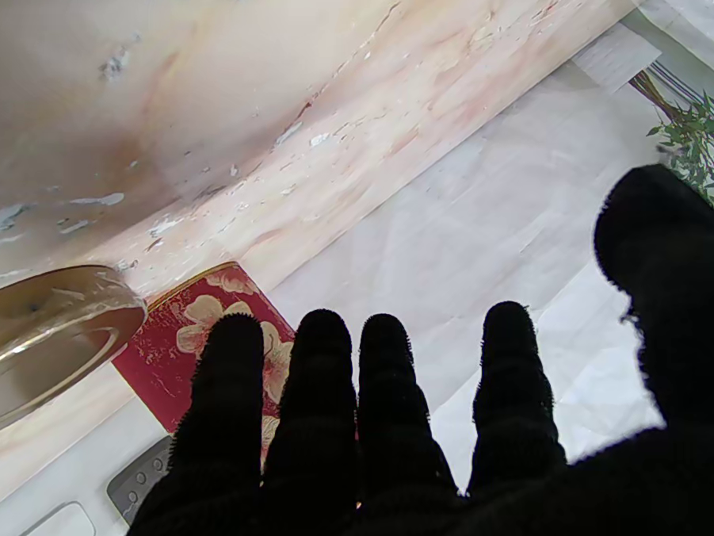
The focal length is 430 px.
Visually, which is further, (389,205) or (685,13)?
(685,13)

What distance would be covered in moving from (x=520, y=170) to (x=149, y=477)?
65.0cm

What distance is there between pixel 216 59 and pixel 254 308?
18.9 cm

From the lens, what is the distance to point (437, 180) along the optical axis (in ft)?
2.18

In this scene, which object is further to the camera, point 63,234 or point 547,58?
point 547,58

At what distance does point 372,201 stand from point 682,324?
1.490ft

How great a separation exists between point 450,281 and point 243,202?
0.43 meters

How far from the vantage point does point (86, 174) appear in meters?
0.12

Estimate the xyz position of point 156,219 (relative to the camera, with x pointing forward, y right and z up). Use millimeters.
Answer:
(168, -76, 19)

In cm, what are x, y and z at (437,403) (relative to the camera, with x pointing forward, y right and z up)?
(52.9, 9.9, -16.5)

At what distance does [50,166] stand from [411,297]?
1.646ft

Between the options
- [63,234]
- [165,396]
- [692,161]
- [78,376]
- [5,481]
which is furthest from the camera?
[692,161]

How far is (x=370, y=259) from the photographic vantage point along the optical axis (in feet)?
1.94

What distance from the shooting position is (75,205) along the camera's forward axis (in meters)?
0.13

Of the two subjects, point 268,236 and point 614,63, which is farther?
point 614,63

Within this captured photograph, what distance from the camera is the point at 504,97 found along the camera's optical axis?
0.58 m

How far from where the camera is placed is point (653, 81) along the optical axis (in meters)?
0.78

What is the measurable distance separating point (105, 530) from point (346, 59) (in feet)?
1.62

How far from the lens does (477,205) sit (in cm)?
65.5

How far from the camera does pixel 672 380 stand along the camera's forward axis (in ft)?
0.20

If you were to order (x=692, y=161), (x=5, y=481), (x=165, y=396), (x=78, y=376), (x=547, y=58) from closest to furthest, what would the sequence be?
(x=78, y=376) → (x=165, y=396) → (x=5, y=481) → (x=547, y=58) → (x=692, y=161)

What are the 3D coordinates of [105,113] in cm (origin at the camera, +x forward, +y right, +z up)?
(10.5, -6.0, 3.7)

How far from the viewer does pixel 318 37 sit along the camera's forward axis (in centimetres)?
14.0
